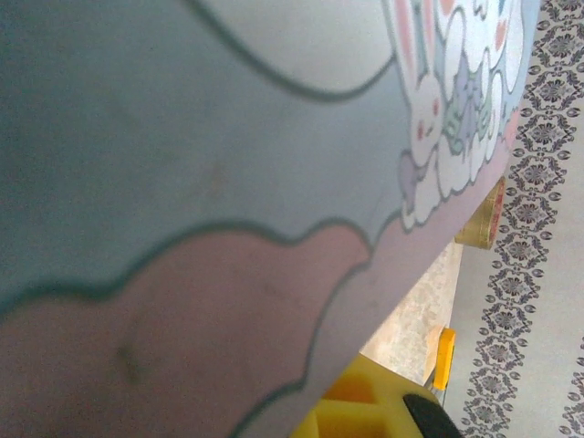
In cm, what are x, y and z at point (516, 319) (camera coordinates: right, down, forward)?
(36.9, 15.6, 56.8)

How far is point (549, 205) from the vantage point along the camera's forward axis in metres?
0.525

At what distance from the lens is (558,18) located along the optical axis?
1.625 ft

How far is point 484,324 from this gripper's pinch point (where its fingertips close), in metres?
0.619

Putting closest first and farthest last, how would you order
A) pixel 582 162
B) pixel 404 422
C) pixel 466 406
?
pixel 404 422 → pixel 582 162 → pixel 466 406

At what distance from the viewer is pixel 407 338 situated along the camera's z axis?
361 millimetres

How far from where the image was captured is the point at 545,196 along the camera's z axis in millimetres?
528

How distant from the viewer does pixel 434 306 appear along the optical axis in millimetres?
444

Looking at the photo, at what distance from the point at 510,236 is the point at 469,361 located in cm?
23.0

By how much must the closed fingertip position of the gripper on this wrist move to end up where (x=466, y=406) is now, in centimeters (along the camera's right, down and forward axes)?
(32.2, 29.5, 53.9)

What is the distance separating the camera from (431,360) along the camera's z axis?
1.602 ft

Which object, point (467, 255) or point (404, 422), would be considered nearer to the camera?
point (404, 422)

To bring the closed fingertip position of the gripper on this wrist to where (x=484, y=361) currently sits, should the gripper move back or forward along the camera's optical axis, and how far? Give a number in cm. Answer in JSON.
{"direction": "forward", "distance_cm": 51.1}

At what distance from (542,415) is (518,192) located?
35.7cm

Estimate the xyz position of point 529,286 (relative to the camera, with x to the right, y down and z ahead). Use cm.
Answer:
(37.9, 10.1, 55.2)

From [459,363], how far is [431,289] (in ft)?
1.033

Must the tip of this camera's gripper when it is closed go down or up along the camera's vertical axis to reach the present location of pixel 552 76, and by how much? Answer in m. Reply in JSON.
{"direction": "up", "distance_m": 0.242}

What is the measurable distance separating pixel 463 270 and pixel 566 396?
0.233 meters

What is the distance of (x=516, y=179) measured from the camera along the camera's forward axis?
0.546 meters

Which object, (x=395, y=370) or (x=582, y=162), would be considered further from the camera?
(x=582, y=162)

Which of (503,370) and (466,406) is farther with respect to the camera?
(466,406)

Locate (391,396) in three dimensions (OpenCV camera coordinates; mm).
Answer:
(18, 31, 63)

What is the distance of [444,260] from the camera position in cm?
44.0

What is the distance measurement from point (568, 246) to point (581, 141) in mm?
150

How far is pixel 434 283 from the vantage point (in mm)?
415

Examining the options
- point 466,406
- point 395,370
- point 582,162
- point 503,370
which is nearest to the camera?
point 395,370

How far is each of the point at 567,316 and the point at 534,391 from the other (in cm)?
13.9
